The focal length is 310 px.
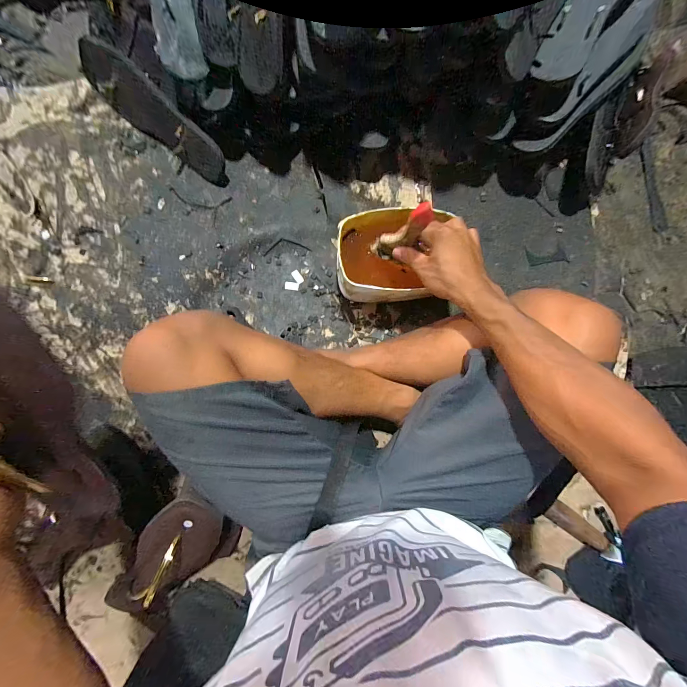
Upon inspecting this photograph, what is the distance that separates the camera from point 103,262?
0.536 meters

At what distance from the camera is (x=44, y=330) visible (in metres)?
0.523

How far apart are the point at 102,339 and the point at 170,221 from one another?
0.759 feet

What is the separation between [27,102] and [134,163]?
0.207 meters

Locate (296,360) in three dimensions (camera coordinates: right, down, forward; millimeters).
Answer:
(-61, 21, 398)

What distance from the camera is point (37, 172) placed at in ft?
1.745

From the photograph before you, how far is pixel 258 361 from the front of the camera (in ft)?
1.198

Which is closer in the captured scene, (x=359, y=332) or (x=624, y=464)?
(x=624, y=464)

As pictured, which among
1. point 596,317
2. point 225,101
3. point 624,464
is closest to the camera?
point 624,464

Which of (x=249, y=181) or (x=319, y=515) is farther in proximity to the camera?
(x=249, y=181)

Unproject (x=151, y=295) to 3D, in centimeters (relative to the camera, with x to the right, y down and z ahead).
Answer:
(-32.7, -8.2, 53.0)

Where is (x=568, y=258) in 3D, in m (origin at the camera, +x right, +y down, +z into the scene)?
(0.418, -0.159, 0.578)

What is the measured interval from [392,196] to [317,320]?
0.268m

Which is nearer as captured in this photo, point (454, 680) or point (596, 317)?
point (454, 680)

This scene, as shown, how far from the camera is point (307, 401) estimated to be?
393 millimetres

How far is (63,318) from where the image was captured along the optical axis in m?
0.519

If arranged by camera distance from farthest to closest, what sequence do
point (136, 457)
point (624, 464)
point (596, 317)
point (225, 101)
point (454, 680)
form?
point (136, 457), point (225, 101), point (596, 317), point (624, 464), point (454, 680)

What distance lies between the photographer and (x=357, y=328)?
569mm

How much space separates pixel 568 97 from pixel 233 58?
19.25 inches

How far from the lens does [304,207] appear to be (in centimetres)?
55.6

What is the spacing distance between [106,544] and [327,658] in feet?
1.777

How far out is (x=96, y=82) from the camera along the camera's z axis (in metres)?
0.507

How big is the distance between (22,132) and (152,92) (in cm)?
25.3
